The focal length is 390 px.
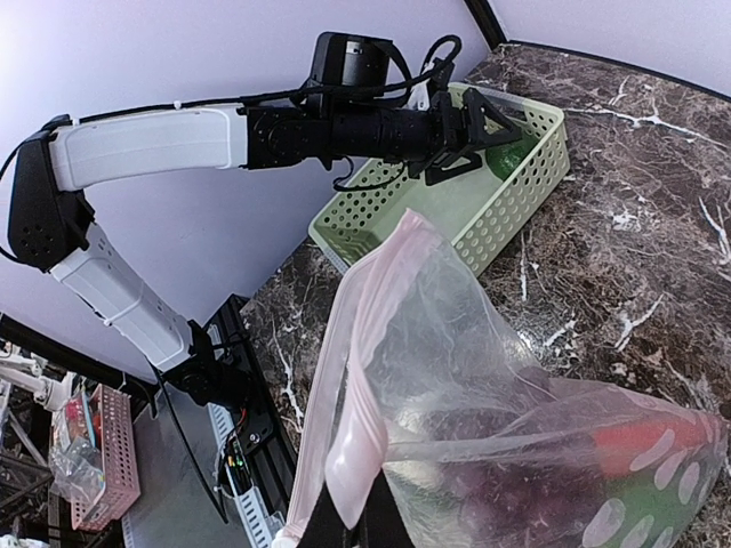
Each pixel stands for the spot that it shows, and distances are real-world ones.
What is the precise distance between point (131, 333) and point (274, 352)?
0.226 meters

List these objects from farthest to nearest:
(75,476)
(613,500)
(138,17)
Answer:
(75,476) > (138,17) > (613,500)

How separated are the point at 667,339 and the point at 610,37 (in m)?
0.449

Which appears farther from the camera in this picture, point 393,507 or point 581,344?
point 581,344

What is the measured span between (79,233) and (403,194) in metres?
0.423

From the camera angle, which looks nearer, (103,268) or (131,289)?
(103,268)

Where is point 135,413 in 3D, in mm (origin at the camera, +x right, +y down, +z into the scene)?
(-488, 309, 740)

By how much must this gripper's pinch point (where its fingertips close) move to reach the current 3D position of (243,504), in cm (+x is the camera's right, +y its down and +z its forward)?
(-15.1, 25.9, 36.1)

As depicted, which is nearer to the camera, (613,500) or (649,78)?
(613,500)

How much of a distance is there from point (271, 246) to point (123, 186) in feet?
0.925

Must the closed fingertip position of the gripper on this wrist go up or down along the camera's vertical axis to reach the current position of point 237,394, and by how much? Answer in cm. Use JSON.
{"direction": "down", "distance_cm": 11.7}

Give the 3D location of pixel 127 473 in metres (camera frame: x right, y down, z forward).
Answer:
(-0.440, 0.384, 0.602)

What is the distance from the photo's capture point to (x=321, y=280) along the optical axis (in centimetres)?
58.3

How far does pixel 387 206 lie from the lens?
0.558 metres

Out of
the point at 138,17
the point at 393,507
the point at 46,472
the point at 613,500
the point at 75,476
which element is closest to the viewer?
the point at 393,507

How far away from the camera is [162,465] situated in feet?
1.967

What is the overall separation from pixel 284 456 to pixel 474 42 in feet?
2.548

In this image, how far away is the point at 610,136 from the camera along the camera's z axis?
39.4cm

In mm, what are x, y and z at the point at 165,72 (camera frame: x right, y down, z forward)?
(-272, -290, 465)

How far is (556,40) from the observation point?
52.3 centimetres

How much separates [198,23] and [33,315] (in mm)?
568

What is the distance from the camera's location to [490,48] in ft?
2.170

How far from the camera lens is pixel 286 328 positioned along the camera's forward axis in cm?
57.9

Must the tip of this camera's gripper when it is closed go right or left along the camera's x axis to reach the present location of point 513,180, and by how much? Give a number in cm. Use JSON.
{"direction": "right", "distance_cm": 15.9}

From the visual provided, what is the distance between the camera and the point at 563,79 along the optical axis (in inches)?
18.96

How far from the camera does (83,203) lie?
1.090 ft

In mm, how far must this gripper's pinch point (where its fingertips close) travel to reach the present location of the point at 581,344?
311
